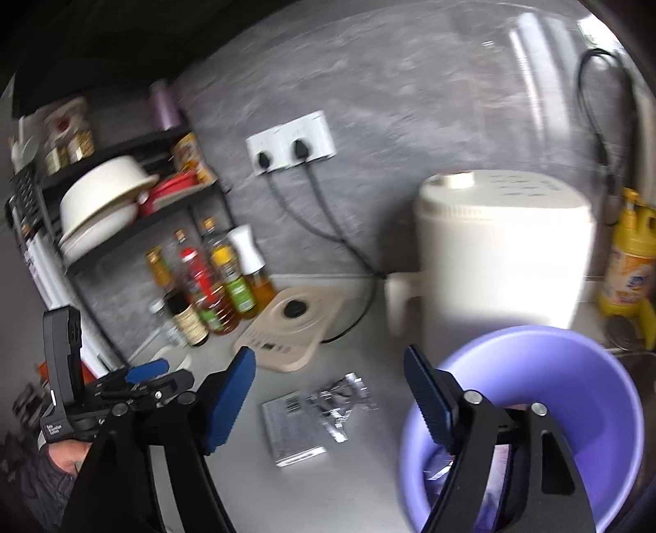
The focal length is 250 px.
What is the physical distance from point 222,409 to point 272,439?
0.269m

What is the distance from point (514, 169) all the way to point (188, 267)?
65.1 cm

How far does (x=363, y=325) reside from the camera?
469 mm

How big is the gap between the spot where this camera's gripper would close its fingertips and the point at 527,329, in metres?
0.167

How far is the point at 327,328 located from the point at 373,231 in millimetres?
202

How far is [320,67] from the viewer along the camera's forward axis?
0.317 m

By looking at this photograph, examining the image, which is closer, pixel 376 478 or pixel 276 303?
pixel 376 478

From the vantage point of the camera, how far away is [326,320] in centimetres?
47.4

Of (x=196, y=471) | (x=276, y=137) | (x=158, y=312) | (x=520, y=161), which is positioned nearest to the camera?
(x=196, y=471)

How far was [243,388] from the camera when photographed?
0.321 ft

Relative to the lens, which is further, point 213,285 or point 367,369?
point 213,285

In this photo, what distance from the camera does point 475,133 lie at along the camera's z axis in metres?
0.292

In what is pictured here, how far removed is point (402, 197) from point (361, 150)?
108 millimetres

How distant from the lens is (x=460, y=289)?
21.2 cm

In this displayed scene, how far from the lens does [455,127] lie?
30.1 centimetres

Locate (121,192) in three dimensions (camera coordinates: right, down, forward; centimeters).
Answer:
(-30.6, -13.0, 26.2)

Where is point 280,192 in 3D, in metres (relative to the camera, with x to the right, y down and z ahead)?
(-0.100, -0.184, 0.499)

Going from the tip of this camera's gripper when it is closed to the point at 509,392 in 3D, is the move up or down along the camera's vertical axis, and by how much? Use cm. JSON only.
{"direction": "down", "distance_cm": 7.3}

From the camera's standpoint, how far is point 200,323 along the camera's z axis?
1.772 feet

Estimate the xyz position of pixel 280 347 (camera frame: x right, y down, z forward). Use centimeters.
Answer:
(-8.5, 12.0, 43.6)

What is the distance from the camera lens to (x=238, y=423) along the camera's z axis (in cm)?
33.9

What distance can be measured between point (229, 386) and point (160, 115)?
62.6cm

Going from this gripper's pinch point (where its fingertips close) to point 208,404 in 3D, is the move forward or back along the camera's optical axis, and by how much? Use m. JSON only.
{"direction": "back", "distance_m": 0.056}

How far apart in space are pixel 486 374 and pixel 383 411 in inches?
6.91

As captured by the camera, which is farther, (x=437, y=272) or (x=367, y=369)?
(x=367, y=369)

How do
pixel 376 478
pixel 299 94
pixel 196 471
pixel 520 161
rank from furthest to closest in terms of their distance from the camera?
pixel 299 94 > pixel 520 161 > pixel 376 478 > pixel 196 471

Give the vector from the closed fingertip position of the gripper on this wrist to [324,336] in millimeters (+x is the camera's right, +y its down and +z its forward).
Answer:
(-8, 69, 341)
